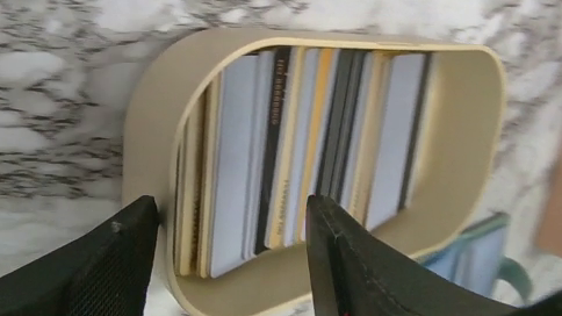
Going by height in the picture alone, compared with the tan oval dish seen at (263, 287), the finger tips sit higher.
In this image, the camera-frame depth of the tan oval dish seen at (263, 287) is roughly 0.20 m.
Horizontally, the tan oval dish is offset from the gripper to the right.
